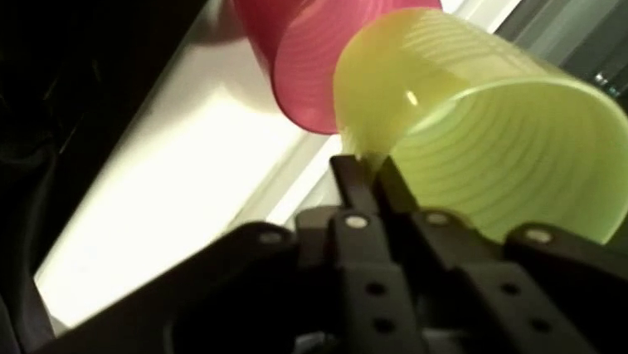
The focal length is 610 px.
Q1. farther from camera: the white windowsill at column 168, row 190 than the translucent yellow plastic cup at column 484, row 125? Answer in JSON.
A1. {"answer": true}

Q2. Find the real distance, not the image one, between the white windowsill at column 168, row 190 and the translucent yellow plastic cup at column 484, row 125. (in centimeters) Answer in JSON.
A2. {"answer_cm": 21.6}

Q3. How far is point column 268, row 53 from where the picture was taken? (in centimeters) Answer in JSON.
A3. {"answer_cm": 23.1}

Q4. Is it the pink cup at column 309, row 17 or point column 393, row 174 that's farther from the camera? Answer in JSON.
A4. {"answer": "pink cup at column 309, row 17"}

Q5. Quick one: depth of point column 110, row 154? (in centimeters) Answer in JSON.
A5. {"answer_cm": 34.0}

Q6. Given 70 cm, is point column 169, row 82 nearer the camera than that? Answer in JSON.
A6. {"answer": true}

